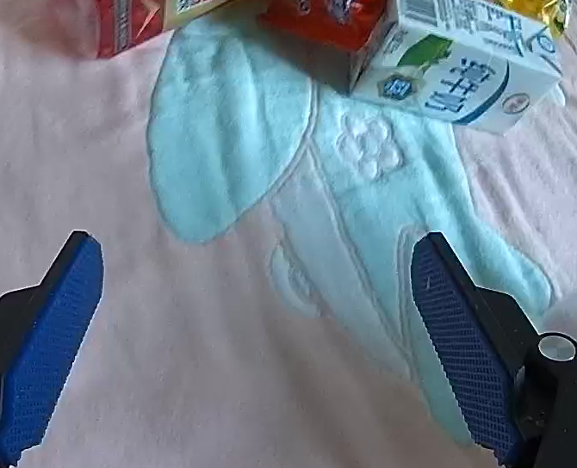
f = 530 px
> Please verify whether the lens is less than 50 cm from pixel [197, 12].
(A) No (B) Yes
B
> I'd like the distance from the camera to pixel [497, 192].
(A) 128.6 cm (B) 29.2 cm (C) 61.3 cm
B
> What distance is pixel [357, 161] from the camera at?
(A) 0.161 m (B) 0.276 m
B
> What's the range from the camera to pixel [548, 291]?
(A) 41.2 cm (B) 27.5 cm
B
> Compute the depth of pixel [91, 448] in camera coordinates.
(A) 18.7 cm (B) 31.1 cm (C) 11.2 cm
A
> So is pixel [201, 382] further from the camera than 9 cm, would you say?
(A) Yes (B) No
A
